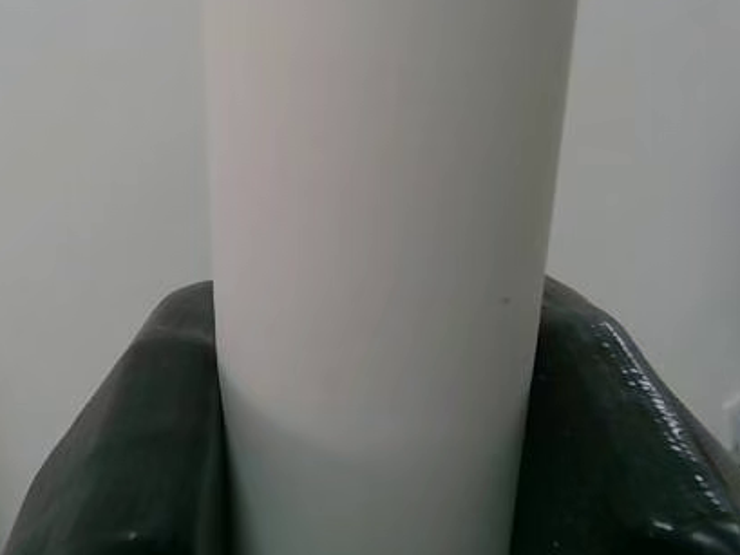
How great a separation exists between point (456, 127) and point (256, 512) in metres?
0.04

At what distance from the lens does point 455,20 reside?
0.06m

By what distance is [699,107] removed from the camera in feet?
2.76

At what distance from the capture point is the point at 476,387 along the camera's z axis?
2.58 inches

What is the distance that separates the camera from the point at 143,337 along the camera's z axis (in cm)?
7.0

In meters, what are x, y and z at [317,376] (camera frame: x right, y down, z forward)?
(-0.005, 0.008, 0.062)

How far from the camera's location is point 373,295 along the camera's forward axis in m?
0.06

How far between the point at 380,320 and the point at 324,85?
0.064 feet

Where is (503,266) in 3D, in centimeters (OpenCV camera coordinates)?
(1.1, -0.1, 6.3)

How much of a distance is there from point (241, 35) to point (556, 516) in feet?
0.16

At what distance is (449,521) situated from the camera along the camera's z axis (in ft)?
0.23

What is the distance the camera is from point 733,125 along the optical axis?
88.2cm

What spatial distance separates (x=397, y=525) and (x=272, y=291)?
0.081ft

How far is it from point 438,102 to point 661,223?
2.763ft

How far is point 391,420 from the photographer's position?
6.4cm

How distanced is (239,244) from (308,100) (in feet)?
0.05

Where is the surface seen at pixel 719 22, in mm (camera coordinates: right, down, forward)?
(381, -281, 836)

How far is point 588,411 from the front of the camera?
0.07 m
